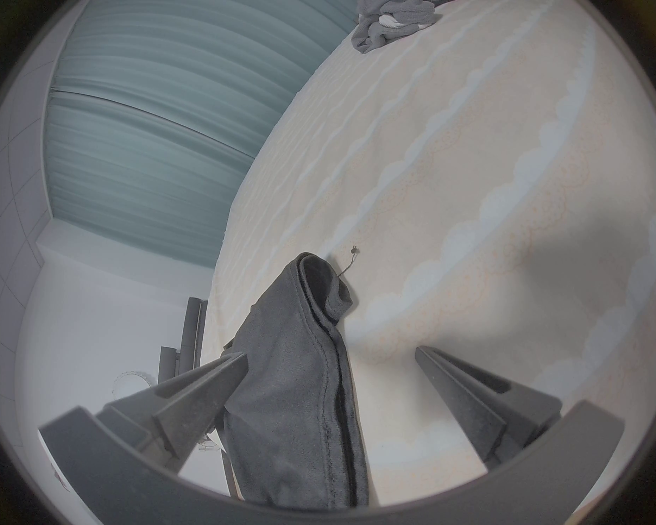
farther item, pixel [335, 109] vs pixel [316, 270]: pixel [335, 109]
pixel [408, 411] distance to camera: 7.2 cm
pixel [302, 199] or pixel [177, 326] in front: pixel [302, 199]
pixel [467, 298] camera depth: 7.0 cm
est. distance pixel [335, 109] to pixel [177, 326]: 266.8 cm
pixel [176, 201] distance from viewpoint: 137.8 cm
